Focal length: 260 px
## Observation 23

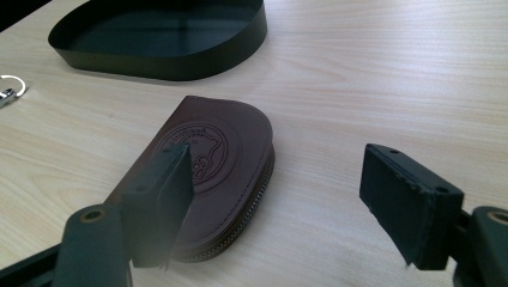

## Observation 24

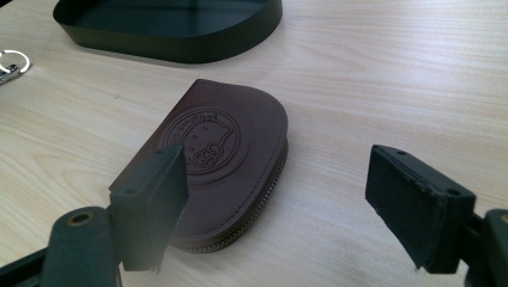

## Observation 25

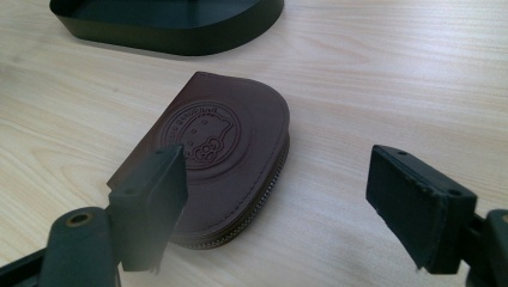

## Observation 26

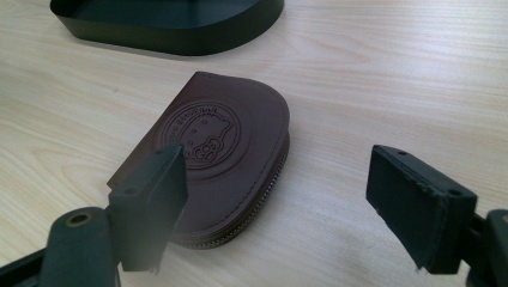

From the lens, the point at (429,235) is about 0.068m away.
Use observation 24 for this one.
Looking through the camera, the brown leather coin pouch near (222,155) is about 0.151m away.
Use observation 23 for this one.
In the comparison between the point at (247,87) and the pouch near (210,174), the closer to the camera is the pouch near (210,174).
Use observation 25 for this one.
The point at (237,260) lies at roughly 0.139m from the camera.
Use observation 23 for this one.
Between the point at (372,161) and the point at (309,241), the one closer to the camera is the point at (372,161).
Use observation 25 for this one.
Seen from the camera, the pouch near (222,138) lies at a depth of 0.152m.
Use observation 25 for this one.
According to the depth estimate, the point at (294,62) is 0.218m from the camera.
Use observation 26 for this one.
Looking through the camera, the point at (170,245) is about 0.150m away.
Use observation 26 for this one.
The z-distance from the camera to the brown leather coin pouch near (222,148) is 0.148m.
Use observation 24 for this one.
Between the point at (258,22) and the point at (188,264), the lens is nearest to the point at (188,264).
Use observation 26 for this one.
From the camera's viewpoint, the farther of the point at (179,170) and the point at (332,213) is the point at (332,213).
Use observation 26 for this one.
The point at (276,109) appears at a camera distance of 0.158m.
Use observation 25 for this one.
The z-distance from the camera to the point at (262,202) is 0.146m.
